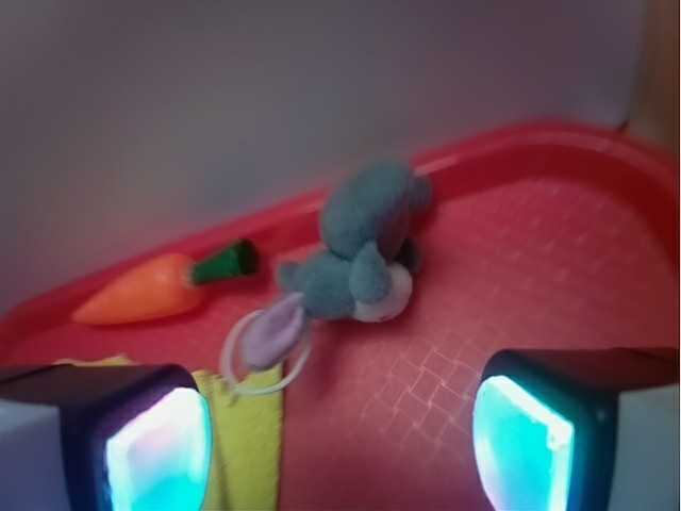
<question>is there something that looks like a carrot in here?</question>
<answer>yes, there's an orange carrot-shaped thing with a green top.</answer>
<question>Camera distance of point <110, 286>? Tell me briefly.</question>
<answer>18.6 centimetres, roughly.</answer>
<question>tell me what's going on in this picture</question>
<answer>a gripper is reaching over a red tray with a textured bottom. in the tray there's a small gray plush toy with a white loop, an orange carrot-shaped object and some yellow fabric. the gripper's two fingers show at the bottom corners with bright bluish glowing pads.</answer>
<question>What is the direct line distance between point <110, 247> and point <614, 281>? Tell me briefly.</question>
<answer>Just about 23.4 centimetres.</answer>
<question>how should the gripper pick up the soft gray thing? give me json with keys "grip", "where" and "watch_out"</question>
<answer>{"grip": "gentle squeeze", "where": "around the plush body", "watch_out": "the thin white loop could snag on a finger"}</answer>
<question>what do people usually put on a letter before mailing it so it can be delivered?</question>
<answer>a postage stamp</answer>
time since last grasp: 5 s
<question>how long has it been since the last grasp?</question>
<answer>it's been 5 s since the last grasp.</answer>
